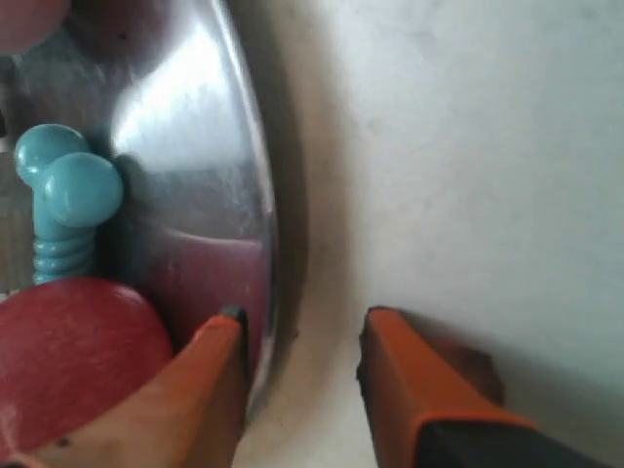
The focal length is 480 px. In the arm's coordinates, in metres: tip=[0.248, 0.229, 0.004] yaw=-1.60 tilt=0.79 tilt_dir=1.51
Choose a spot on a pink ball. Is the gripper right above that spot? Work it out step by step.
Pink ball: at (26, 19)
Spot straight below the gripper: (354, 315)
Gap right in the image ≈ -0.151 m
Gap up in the image ≈ 0.078 m
Image right, in the arm's axes = (cos(yaw), sin(yaw)) = (cos(-1.60), sin(-1.60)) = (-0.029, -1.000)
Image up, in the arm's axes = (-sin(yaw), cos(yaw)) = (1.000, -0.029)
Move = gap right × image right + gap up × image up = -0.151 × (-0.029, -1.000) + 0.078 × (1.000, -0.029) = (0.082, 0.149) m
Target = tip + move = (0.248, 0.229) + (0.082, 0.149) = (0.330, 0.378) m
Length of the move = √(0.082² + 0.149²) = 0.170 m
Lined up (within 0.02 m)? 0.170 ≥ 0.02, so no
